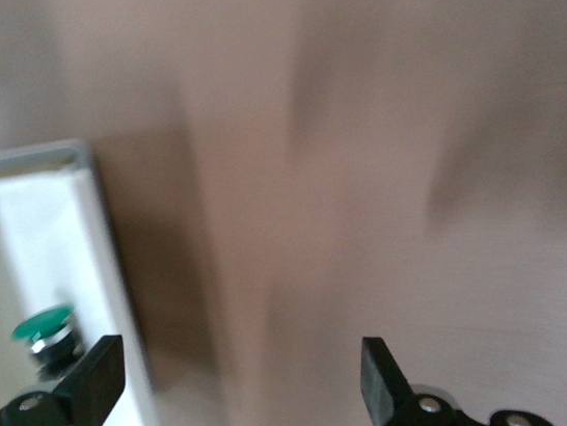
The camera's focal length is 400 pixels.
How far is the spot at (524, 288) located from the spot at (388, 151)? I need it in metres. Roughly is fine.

0.09

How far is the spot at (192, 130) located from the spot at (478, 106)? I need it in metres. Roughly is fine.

0.18

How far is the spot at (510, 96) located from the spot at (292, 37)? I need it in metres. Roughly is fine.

0.11

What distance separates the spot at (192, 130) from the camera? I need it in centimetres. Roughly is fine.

28

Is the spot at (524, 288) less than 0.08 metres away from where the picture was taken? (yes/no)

No

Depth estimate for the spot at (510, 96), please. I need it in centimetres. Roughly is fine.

16

